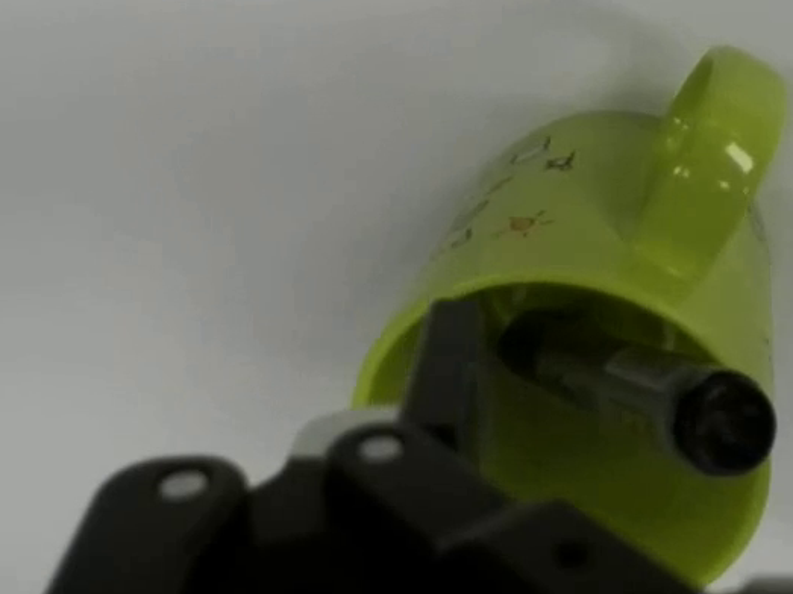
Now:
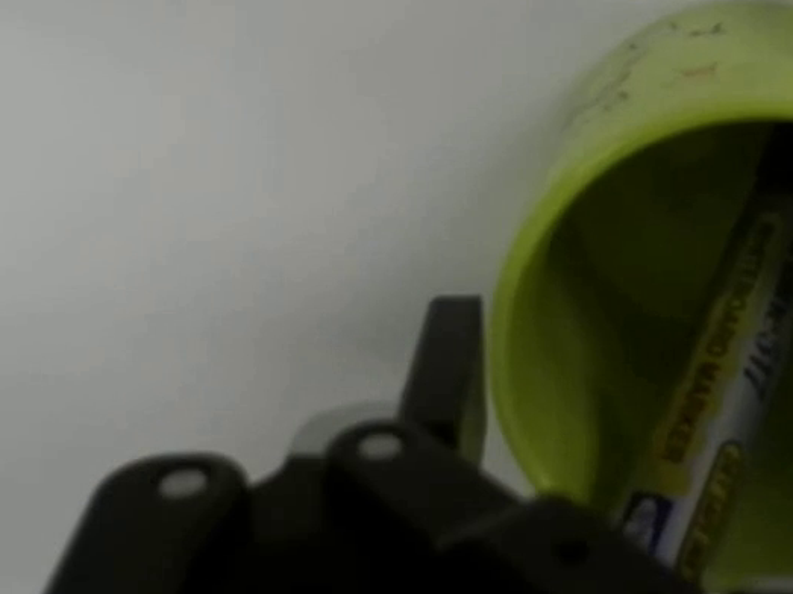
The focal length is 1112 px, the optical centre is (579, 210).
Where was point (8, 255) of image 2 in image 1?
[14, 267]
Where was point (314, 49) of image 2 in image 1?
[262, 121]
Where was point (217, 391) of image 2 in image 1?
[186, 384]
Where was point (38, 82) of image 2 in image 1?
[37, 133]
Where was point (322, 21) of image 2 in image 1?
[268, 100]
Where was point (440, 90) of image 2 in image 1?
[366, 160]
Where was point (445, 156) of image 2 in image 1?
[370, 213]
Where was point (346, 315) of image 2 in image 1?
[291, 332]
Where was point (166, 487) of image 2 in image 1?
on the gripper
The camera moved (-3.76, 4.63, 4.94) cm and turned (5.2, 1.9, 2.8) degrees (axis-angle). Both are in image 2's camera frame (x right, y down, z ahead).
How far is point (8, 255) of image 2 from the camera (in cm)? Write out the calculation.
Same point in image 1: (14, 267)
Lens distortion: small
Corrected for the turn = (14, 267) rotated by (-5.2, -1.9, -2.8) degrees = (-33, 400)
Shift in y = 400 − 255 = 145 px
Pixels from centre = 400 − 210 = 190 px
Depth = (focal length × move down − pixels from centre × move ahead) / shift = (1112 × 4.63 − 190 × 4.94) / 145 = (5148.56 − 938.6) / 145 = 4209.96 / 145 = 29.0 cm
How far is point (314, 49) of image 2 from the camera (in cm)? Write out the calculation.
Same point in image 1: (262, 121)
Lens distortion: small
Corrected for the turn = (262, 121) rotated by (-5.2, -1.9, -2.8) degrees = (221, 238)
Shift in y = 238 − 49 = 189 px
Pixels from centre = 238 − 210 = 28 px
Depth = (focal length × move down − pixels from centre × move ahead) / shift = (1112 × 4.63 − 28 × 4.94) / 189 = (5148.56 − 138.32) / 189 = 5010.24 / 189 = 26.5 cm
